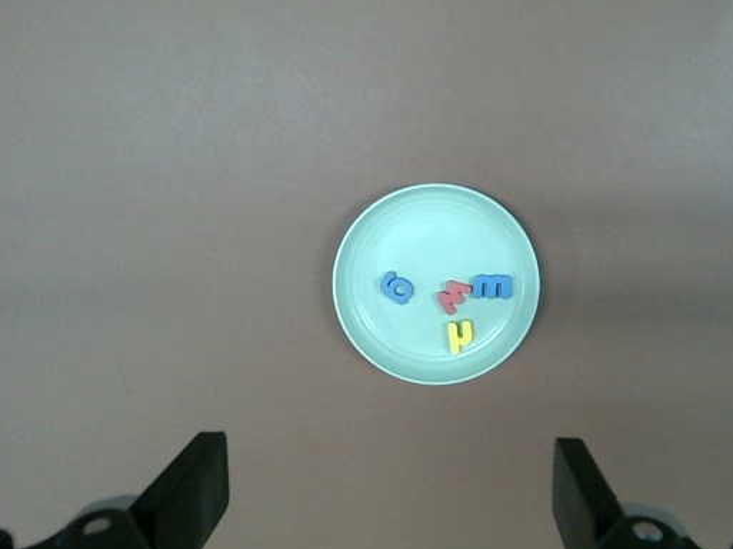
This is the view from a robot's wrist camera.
### If you want to line up with the blue plate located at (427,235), is it a left or a right move? Use a full sentence.
With the gripper as reference, the blue plate sits to the right.

### How far do you have to raise or lower the gripper, in its own frame, to point straight at the blue plate? No need to be exact. Use a full sentence.
In the wrist view, the vertical jog that puts the tool tip in line with the blue plate is 0.05 meters up.

### How far back from the lens is the blue plate? No need to be exact. Use a full sentence.
Seen from the camera, the blue plate lies at a depth of 0.55 meters.

